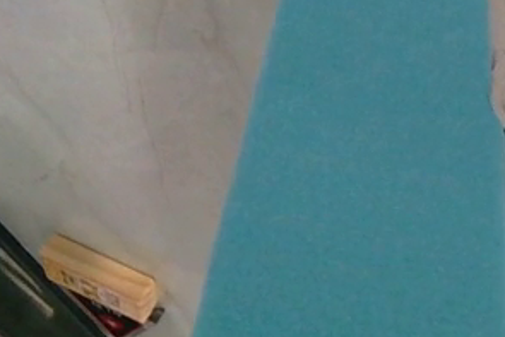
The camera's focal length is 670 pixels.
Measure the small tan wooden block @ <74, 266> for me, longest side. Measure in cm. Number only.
6.5
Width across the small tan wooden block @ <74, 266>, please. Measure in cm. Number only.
2.5
